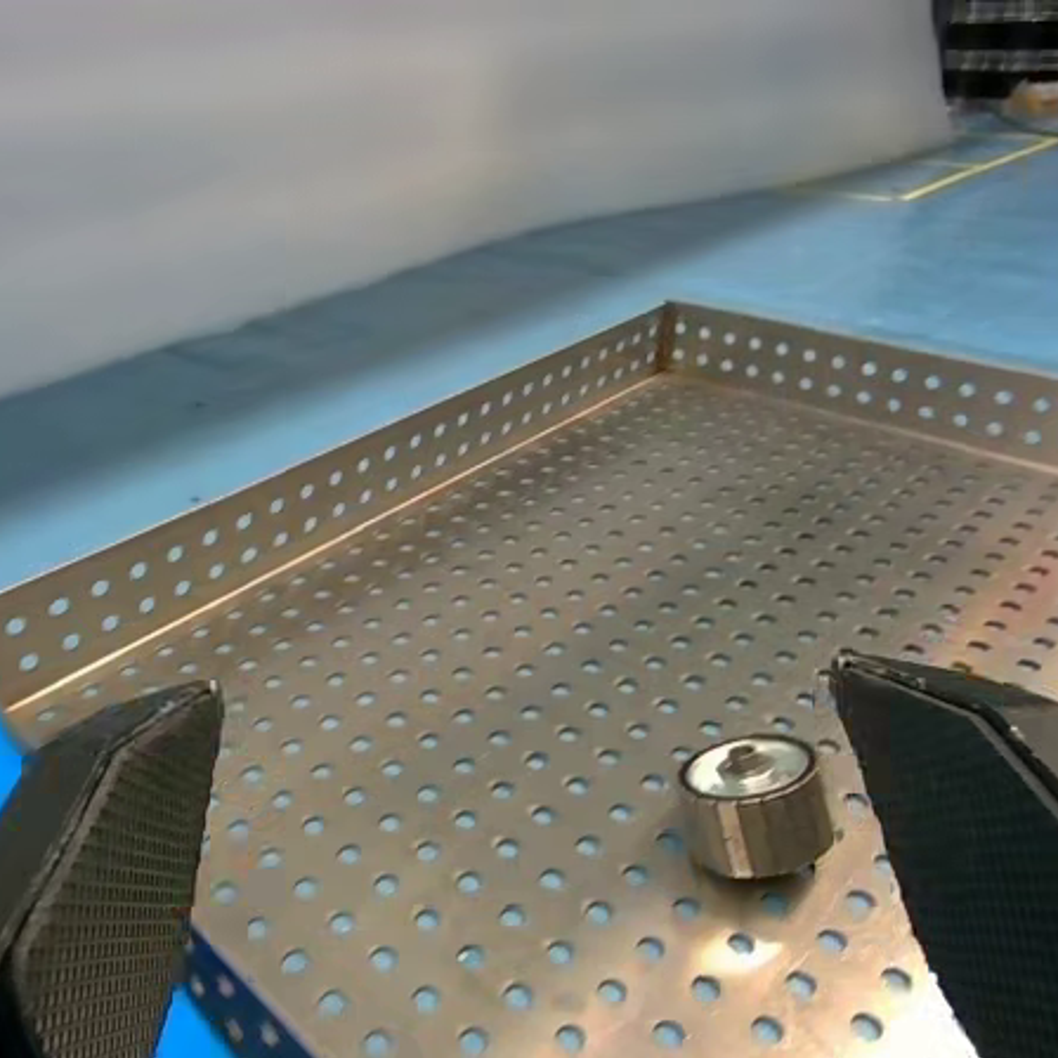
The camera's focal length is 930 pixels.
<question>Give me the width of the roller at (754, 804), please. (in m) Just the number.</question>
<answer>0.035</answer>
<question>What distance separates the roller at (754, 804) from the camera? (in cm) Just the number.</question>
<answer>22.4</answer>
